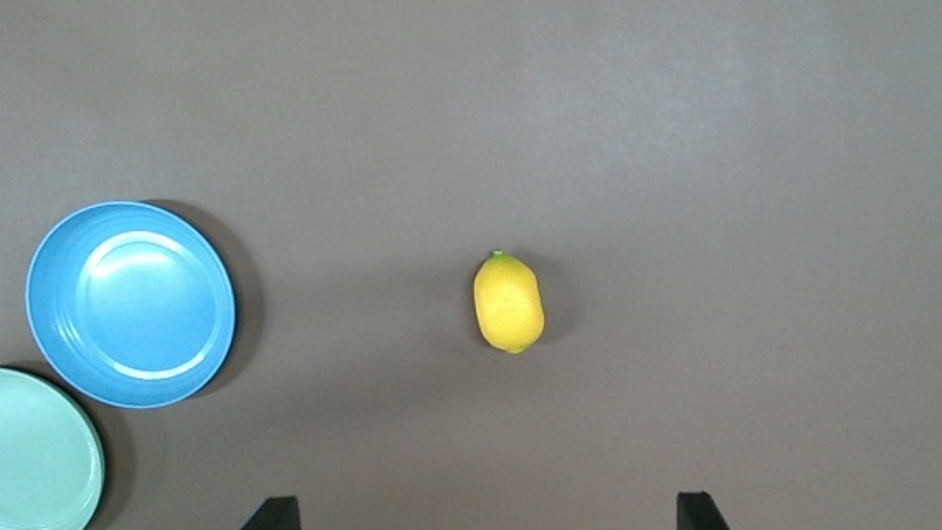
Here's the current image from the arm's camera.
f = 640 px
How far is the lemon @ (508, 304) from the end of the gripper fingers? Reply in plain English. It's 15.0 inches.
